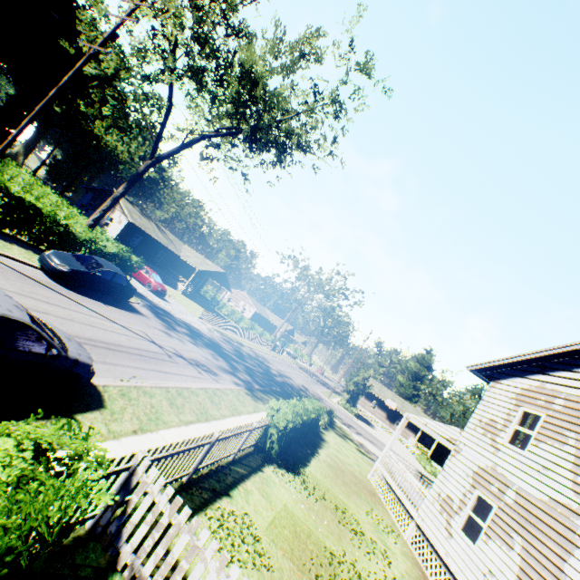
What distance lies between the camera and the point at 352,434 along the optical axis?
26625 millimetres

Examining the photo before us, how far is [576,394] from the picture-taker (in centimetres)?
956

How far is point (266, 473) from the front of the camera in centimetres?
962

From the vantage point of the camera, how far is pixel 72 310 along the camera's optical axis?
11539 mm

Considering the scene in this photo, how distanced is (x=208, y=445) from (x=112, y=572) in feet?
9.17

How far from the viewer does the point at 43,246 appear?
16.1 m

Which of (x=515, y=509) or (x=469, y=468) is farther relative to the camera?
(x=469, y=468)

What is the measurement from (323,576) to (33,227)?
64.6 ft

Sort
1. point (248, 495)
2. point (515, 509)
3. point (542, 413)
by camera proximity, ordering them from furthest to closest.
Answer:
point (542, 413) > point (515, 509) > point (248, 495)

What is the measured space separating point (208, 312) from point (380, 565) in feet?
88.3

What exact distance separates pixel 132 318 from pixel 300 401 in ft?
32.9

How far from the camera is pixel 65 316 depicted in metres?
10.6

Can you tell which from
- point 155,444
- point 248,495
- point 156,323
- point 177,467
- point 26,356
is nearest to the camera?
point 26,356

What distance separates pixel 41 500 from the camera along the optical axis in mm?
2555

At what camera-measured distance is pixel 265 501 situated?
8102 mm

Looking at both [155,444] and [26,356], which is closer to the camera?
[26,356]

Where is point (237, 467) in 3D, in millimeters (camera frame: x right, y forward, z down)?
(-1582, 8805, 5379)

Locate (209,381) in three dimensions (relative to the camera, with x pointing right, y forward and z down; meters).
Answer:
(-4.01, 14.49, 4.60)

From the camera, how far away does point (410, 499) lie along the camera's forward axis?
14.5 metres

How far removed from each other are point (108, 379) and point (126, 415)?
1.86 m

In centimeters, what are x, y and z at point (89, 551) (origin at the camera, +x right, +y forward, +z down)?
(-286, 414, 373)

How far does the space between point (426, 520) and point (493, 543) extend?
3.15m

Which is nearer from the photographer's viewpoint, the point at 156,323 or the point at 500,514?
the point at 500,514
